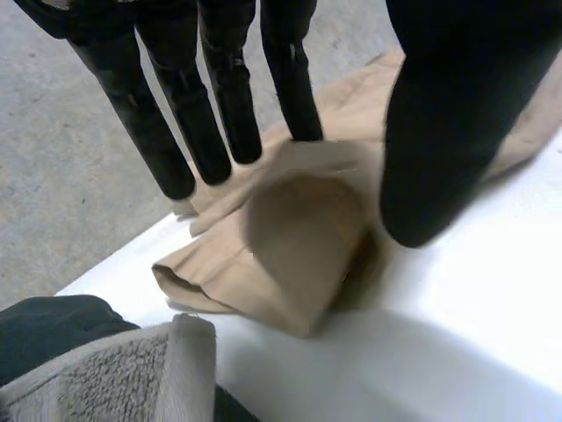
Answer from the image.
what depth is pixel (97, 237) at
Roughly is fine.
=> 58 cm
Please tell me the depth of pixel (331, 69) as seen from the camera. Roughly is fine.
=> 79 cm
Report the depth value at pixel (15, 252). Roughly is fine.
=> 53 cm
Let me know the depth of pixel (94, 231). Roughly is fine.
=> 58 cm
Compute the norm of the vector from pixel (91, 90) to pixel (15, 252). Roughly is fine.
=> 28 cm
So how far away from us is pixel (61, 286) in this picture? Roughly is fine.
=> 56 cm
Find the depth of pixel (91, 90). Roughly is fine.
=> 56 cm
